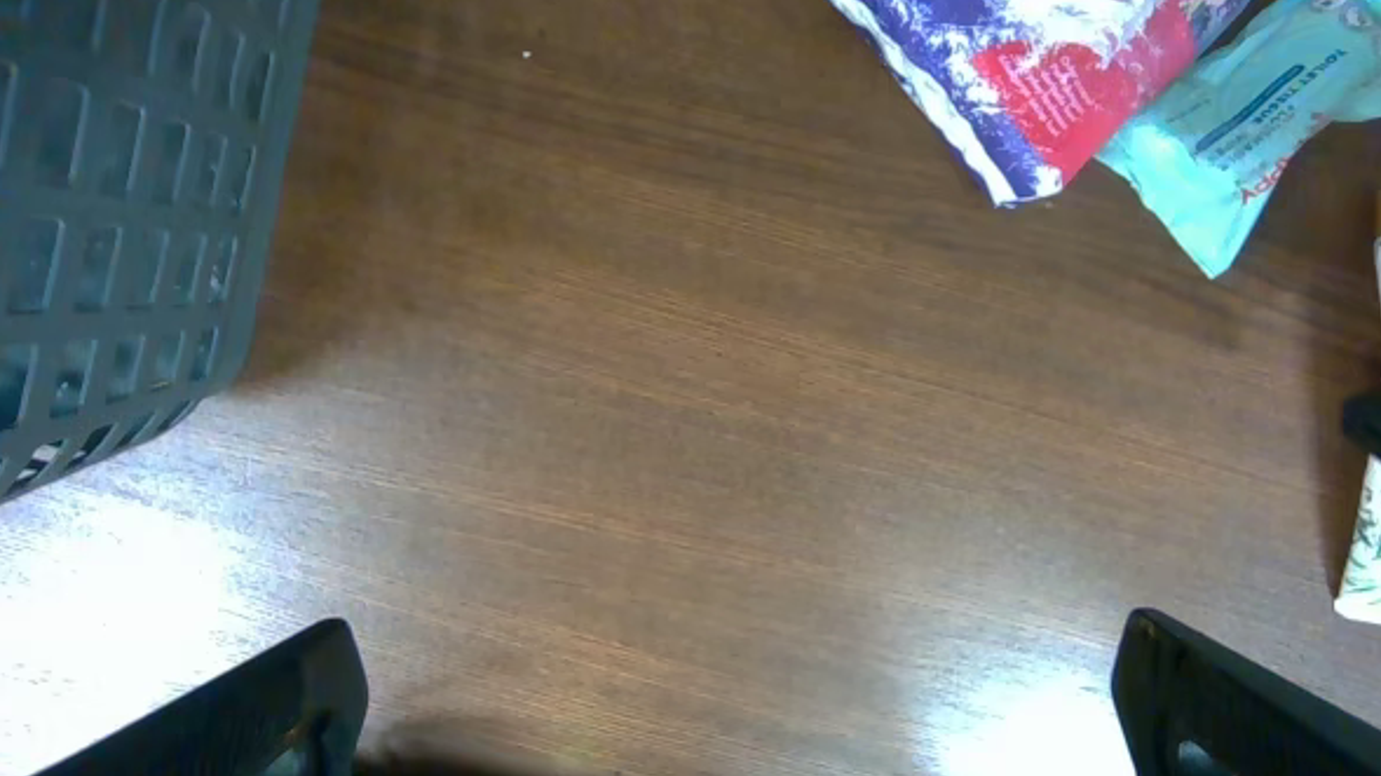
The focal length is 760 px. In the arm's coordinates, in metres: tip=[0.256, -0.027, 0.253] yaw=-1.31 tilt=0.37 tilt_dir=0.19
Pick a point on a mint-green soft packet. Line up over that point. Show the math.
Mint-green soft packet: pixel (1323, 62)
Going straight down, the gripper lands at: (725, 413)
Error right in the picture ≈ 0.240 m
Error up in the picture ≈ 0.150 m
Picture right, in the arm's axes = (cos(yaw), sin(yaw)) = (cos(-1.31), sin(-1.31)) = (0.258, -0.966)
Picture up, in the arm's axes = (-sin(yaw), cos(yaw)) = (0.966, 0.258)
Move = error right × picture right + error up × picture up = 0.240 × (0.258, -0.966) + 0.150 × (0.966, 0.258) = (0.207, -0.193) m
New position = tip + move = (0.256, -0.027) + (0.207, -0.193) = (0.463, -0.220) m
Length of the move = √(0.207² + (-0.193)²) = 0.283 m
Lined up before the move (within 0.02 m)? 0.283 ≥ 0.02, so no
